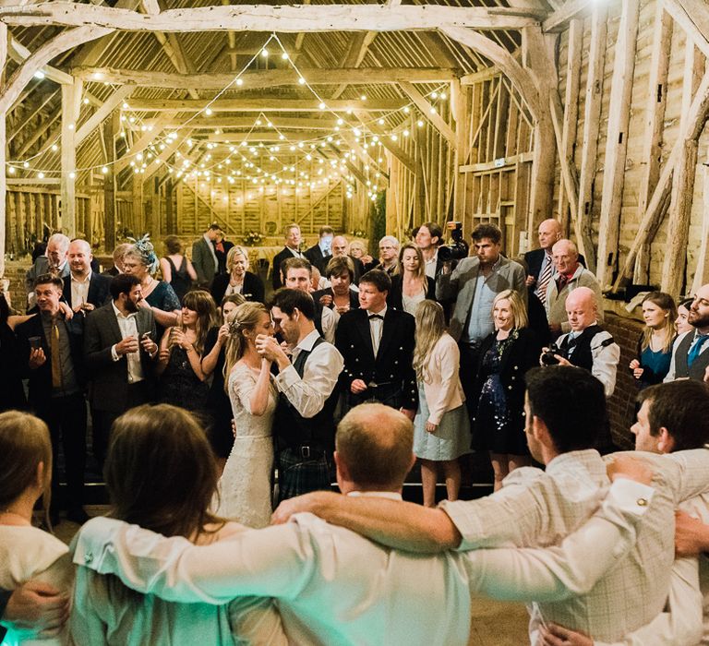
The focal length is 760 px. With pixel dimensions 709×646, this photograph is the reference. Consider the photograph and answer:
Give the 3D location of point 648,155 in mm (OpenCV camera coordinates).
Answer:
(2517, -1434, 6500)

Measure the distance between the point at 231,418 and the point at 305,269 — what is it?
60.8 inches

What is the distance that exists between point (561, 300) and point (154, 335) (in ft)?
8.87

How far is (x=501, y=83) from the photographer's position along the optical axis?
36.2 feet

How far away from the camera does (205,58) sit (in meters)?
17.7

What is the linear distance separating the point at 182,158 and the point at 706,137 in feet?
67.9

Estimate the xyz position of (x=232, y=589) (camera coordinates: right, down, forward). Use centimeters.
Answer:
(-24, 52, 148)

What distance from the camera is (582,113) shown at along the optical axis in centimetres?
844

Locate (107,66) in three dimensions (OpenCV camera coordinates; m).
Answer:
(-4.16, -4.32, 12.80)

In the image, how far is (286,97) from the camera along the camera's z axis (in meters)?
17.5

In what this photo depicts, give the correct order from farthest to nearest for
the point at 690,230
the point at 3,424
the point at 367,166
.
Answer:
the point at 367,166, the point at 690,230, the point at 3,424

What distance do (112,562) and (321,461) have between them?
77.6 inches

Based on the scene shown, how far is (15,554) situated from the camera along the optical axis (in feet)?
5.37

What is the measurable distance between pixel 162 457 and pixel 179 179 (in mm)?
27357

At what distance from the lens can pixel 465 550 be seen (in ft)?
5.23

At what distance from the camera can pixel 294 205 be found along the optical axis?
28812 mm

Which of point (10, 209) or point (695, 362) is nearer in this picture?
point (695, 362)

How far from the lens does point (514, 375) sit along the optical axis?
165 inches

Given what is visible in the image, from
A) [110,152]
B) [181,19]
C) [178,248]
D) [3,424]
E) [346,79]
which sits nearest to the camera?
[3,424]

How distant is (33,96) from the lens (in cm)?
1343

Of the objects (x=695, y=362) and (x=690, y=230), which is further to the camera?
(x=690, y=230)

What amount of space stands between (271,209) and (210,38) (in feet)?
40.9

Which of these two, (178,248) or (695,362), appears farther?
(178,248)
